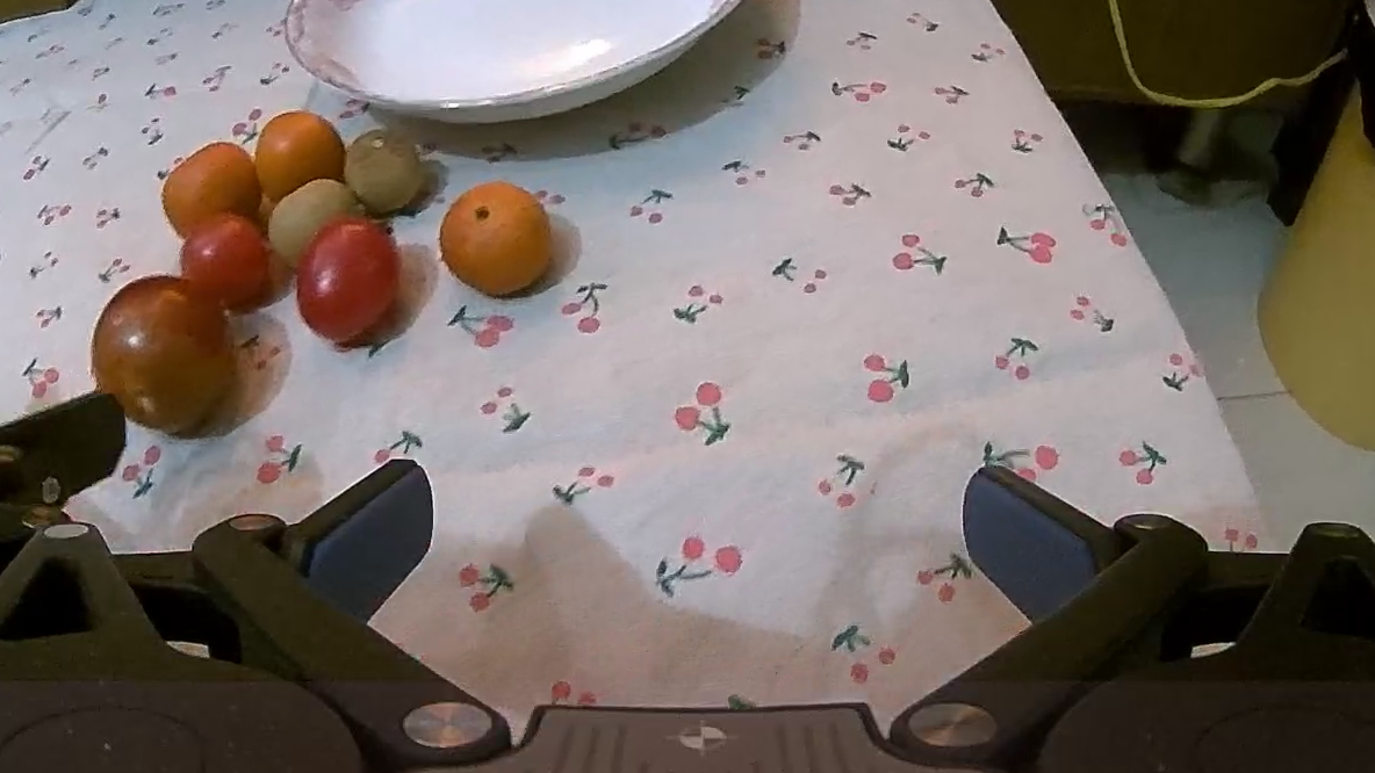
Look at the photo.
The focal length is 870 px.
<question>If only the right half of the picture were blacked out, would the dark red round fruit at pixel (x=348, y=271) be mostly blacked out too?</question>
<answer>No</answer>
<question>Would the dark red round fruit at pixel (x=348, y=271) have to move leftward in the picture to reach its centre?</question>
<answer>No</answer>
